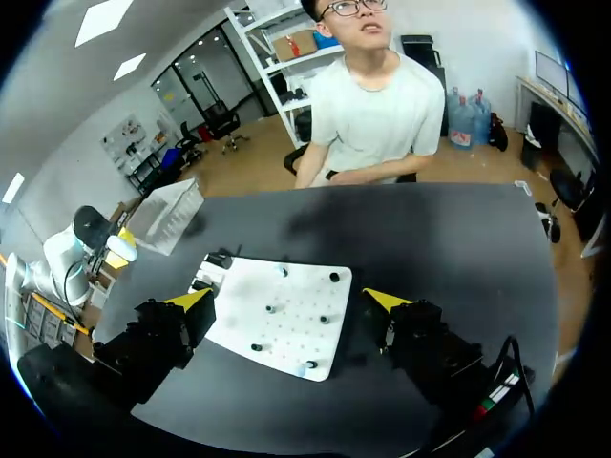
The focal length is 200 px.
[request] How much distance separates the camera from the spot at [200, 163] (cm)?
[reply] approximately 342.5 centimetres
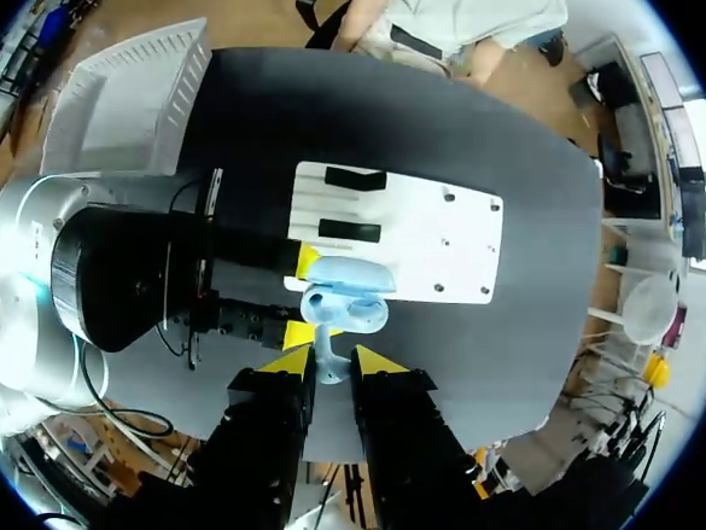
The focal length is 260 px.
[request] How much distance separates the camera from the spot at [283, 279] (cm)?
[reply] approximately 30.9 centimetres
